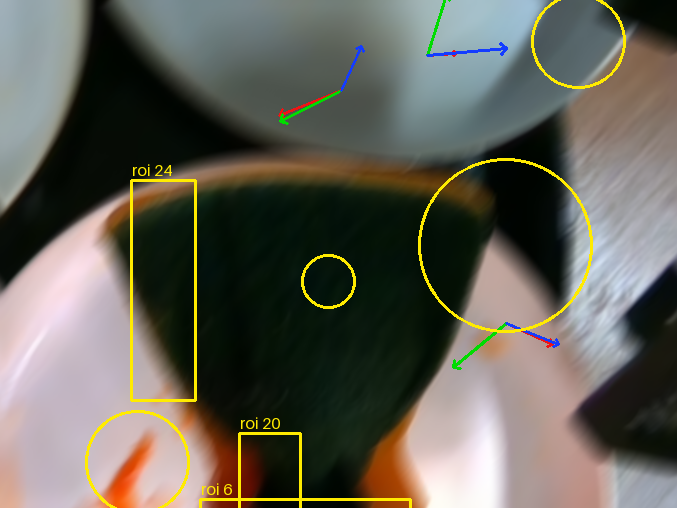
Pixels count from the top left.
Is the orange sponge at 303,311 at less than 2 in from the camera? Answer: No.
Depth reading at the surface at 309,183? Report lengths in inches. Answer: 3.6 in.
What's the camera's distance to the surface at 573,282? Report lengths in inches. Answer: 9.3 in.
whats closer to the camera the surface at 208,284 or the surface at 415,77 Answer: The surface at 208,284.
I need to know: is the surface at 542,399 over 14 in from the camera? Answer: No.
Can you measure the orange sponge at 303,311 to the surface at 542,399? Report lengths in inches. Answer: 5.1 in.
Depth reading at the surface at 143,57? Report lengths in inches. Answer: 7.3 in.
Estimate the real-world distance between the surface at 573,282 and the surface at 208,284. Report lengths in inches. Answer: 7.3 in.
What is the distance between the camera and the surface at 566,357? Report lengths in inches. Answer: 7.3 in.
